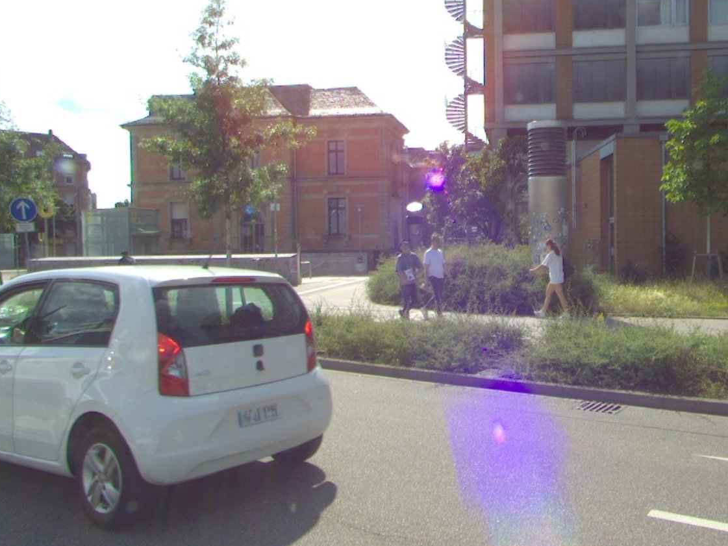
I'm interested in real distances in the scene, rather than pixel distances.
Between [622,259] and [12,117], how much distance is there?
18889mm

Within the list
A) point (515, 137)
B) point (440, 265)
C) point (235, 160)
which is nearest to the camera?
point (235, 160)

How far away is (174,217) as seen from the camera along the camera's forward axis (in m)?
51.2

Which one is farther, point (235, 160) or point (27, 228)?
point (27, 228)

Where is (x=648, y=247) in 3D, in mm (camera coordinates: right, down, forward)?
(9397, -828, 19987)

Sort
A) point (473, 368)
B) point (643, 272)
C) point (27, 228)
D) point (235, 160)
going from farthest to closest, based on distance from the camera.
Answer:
point (643, 272) > point (27, 228) > point (235, 160) > point (473, 368)

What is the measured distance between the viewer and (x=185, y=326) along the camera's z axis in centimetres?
389

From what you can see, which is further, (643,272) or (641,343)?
(643,272)

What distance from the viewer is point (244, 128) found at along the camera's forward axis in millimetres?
12399

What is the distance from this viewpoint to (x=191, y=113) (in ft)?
41.2

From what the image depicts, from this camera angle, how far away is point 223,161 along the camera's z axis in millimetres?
12481

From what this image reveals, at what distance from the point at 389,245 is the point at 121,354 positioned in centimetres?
4299

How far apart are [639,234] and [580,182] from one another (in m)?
7.15

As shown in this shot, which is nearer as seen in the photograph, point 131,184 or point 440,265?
point 440,265

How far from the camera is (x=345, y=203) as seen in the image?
158 feet

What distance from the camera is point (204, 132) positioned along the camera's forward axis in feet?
40.1

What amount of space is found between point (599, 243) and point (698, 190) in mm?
7503

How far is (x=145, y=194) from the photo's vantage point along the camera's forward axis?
2027 inches

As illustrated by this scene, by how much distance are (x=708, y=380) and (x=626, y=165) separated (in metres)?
15.1

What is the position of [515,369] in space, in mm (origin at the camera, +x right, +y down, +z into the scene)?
(1944, 1179, 7970)

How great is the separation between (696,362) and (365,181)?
40.5m

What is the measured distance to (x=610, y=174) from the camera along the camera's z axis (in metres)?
22.6

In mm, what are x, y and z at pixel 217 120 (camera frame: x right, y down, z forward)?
(-2555, -2628, 11870)
